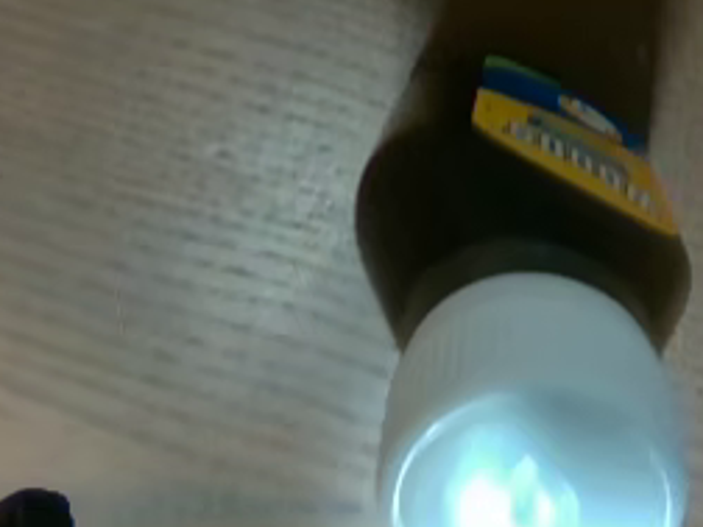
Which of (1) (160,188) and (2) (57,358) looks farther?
(2) (57,358)

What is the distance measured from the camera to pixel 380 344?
21.0 cm

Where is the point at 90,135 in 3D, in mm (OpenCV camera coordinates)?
(-54, -27, 199)

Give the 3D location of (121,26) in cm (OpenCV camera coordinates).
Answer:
(-4.6, -4.8, 18.8)

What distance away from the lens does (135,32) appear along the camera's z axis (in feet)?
0.618

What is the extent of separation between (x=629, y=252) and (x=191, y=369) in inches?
5.14

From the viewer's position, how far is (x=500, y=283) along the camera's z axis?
93 mm

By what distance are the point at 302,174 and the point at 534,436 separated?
121 millimetres

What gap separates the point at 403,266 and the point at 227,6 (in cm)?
8.7

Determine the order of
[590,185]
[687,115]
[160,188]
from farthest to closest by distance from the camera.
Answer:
[160,188]
[687,115]
[590,185]

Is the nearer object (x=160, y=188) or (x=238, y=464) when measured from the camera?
(x=160, y=188)

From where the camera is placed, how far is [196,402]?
0.224 meters

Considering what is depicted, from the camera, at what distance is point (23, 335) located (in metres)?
0.223

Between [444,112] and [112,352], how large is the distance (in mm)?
117

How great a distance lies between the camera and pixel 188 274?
21.0cm

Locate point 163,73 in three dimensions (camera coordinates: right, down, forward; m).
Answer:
(-0.038, -0.039, 0.191)

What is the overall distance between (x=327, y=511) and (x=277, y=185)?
86 mm

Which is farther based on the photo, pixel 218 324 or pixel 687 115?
pixel 218 324

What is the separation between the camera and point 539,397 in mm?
81

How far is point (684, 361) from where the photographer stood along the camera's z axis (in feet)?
0.655

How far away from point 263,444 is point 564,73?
11.4 cm

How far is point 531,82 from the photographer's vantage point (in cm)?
15.8

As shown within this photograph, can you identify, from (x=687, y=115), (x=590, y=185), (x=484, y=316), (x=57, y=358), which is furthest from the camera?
(x=57, y=358)
